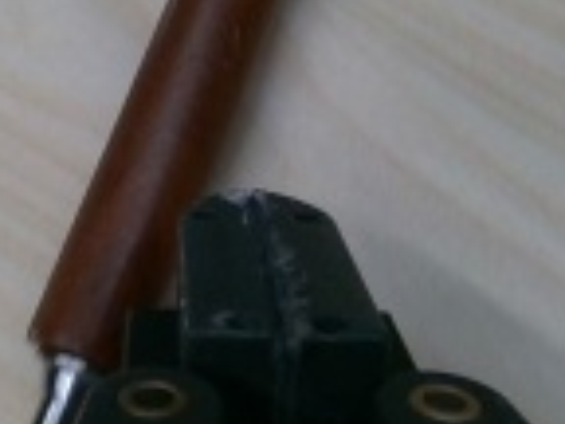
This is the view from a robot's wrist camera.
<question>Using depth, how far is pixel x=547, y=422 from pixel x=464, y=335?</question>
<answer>1.6 centimetres.</answer>
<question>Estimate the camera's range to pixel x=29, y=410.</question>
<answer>13.1 centimetres.</answer>
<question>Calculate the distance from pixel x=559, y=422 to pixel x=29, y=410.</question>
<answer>7.9 centimetres.</answer>
